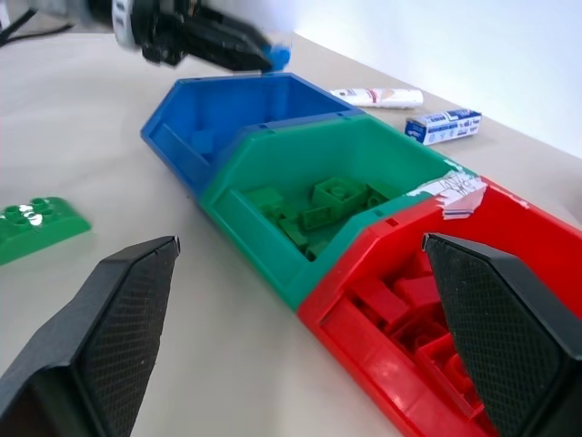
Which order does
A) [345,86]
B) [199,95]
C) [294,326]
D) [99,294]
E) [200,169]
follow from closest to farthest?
[99,294]
[294,326]
[200,169]
[199,95]
[345,86]

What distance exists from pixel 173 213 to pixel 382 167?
18.4cm

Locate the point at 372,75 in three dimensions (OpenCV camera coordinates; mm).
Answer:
(177, -292, 737)

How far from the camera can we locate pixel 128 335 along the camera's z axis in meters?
0.07

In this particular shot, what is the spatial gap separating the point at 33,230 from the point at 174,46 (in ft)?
0.54

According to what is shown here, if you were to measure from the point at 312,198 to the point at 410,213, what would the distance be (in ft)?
0.37

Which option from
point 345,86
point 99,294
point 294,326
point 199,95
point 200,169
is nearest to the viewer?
point 99,294

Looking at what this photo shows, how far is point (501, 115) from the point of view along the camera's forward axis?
60.1 centimetres

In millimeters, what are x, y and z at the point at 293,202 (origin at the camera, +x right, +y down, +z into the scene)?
(6, -13, 314)

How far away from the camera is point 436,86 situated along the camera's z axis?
670mm

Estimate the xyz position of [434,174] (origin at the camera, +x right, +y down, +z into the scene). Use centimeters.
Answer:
(11.8, -3.4, 28.5)

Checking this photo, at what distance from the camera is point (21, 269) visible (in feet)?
0.76

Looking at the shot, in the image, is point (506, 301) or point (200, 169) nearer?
point (506, 301)

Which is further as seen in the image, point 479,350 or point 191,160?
point 191,160

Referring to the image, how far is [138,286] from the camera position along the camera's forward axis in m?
0.07

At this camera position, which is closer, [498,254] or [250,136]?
[498,254]

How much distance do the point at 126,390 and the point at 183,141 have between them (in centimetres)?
25.6

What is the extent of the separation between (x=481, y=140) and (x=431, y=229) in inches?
15.10

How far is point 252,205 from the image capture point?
247mm

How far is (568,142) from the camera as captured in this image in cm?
54.5

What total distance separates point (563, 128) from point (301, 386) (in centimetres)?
58.8

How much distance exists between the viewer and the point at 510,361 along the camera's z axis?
0.07 m

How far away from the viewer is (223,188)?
0.853 ft
